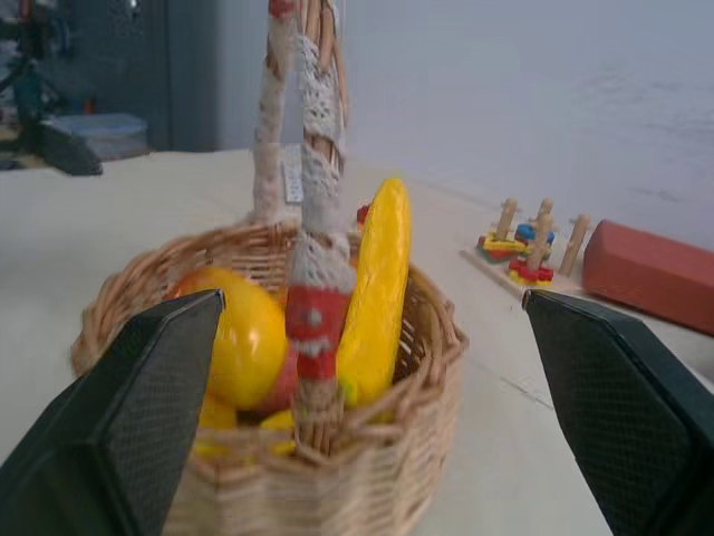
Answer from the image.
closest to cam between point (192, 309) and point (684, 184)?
Point (192, 309) is in front.
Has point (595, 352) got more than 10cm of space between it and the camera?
Nope.
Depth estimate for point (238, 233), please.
29.8cm, roughly.
